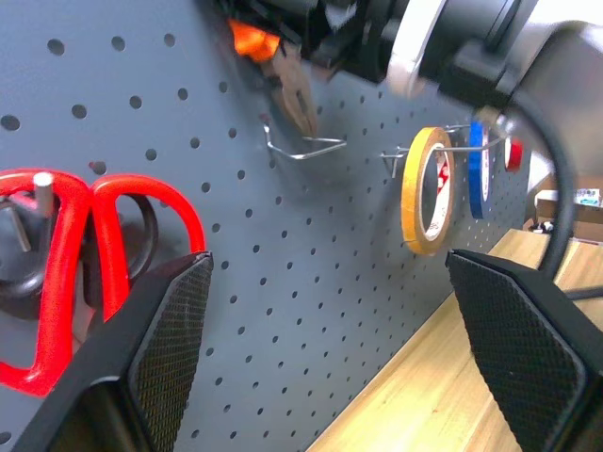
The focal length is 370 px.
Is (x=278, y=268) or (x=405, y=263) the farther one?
(x=405, y=263)

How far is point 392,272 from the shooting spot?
379mm

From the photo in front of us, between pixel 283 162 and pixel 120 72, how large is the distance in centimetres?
10.8

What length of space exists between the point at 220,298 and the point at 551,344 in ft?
0.63

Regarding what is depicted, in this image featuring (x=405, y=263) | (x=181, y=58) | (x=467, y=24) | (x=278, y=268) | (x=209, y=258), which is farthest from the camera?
(x=405, y=263)

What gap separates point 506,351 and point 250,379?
0.22m

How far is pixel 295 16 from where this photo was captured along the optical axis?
0.16 metres

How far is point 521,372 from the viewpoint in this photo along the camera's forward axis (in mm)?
73

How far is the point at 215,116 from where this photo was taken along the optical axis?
0.668 ft

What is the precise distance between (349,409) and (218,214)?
0.771 feet

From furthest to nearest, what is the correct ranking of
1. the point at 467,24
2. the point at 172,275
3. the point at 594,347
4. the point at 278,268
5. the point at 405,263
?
1. the point at 405,263
2. the point at 278,268
3. the point at 467,24
4. the point at 172,275
5. the point at 594,347

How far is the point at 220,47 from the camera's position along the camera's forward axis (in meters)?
0.20

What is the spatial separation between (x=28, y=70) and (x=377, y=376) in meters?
0.36

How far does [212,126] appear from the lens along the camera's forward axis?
20.3 cm

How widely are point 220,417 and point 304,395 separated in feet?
0.29

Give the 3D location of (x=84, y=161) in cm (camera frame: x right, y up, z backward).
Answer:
(-9.5, 2.9, -16.1)

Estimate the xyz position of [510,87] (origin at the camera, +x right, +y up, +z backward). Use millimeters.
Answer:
(76, 51, -134)

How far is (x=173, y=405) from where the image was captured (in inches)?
2.87

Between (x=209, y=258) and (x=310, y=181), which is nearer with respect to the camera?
(x=209, y=258)

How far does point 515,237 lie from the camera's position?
58.8 centimetres

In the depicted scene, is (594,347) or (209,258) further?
(209,258)

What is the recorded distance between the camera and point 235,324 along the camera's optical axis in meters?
0.24

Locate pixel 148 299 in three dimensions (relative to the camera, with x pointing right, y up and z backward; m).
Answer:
(-0.030, -0.014, -0.072)
